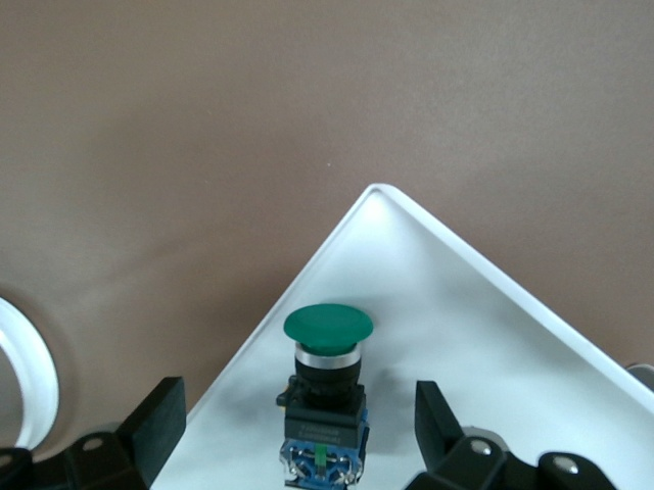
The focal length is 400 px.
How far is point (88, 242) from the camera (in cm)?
29.8
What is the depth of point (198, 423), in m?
0.231
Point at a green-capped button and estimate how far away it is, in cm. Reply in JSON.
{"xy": [328, 329], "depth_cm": 17.4}
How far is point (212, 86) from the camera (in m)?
0.263
